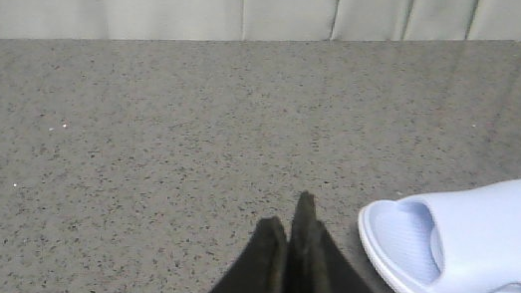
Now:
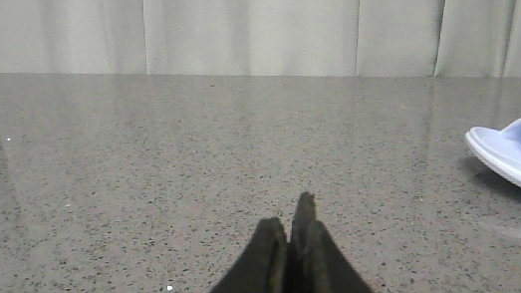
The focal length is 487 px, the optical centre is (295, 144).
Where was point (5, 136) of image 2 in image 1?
out of view
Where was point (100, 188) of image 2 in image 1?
out of view
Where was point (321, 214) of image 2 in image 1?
out of view
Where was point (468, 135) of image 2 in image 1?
[359, 222]
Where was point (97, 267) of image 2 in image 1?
out of view
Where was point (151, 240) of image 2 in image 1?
out of view
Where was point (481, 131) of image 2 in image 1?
[374, 212]
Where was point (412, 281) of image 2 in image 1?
out of view
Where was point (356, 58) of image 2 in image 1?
[241, 18]
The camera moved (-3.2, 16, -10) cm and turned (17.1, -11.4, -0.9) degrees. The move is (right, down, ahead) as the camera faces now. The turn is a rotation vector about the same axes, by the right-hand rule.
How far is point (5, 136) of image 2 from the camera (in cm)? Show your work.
In image 1: out of view, so can't triangulate
Depth ≈ 49.6 cm
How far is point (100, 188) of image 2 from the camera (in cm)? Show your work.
In image 1: out of view, so can't triangulate
Depth ≈ 37.9 cm
